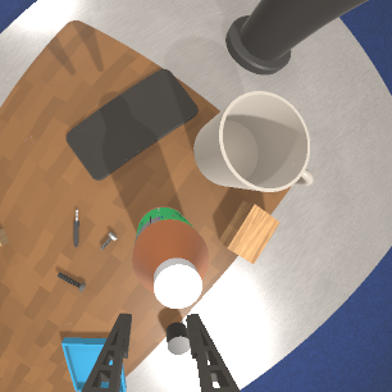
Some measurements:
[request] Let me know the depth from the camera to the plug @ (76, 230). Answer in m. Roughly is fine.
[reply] Approximately 0.29 meters.
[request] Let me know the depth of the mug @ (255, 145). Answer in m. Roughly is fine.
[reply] Approximately 0.32 meters.
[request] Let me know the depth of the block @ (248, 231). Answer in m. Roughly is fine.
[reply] Approximately 0.29 meters.
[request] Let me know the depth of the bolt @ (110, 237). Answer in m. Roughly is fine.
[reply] Approximately 0.29 meters.
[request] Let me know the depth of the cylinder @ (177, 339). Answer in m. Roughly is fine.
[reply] Approximately 0.29 meters.
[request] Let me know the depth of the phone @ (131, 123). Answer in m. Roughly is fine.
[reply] Approximately 0.29 meters.
